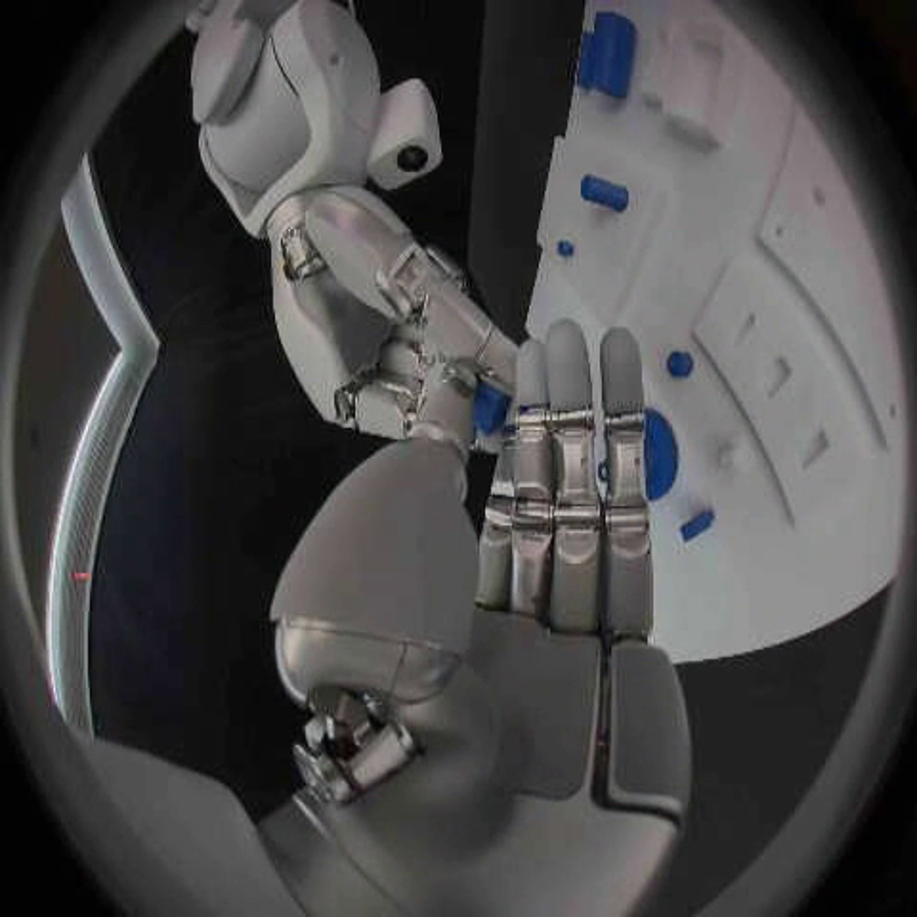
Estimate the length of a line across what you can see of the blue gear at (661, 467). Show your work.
Physical size ~ 4.8 cm
Edge pixels: (661, 415), (661, 497)
Size in the image = 497 - 415 = 82 px
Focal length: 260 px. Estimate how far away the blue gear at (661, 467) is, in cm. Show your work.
Depth = focal length * physical size / size in the image = 260 * 4.8 / 82 = 15.2 cm
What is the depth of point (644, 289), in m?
0.15
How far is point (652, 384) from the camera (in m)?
0.17
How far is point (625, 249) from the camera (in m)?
0.15
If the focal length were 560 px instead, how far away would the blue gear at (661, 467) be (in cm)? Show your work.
Depth = focal length * physical size / size in the image = 560 * 4.8 / 82 = 32.8 cm
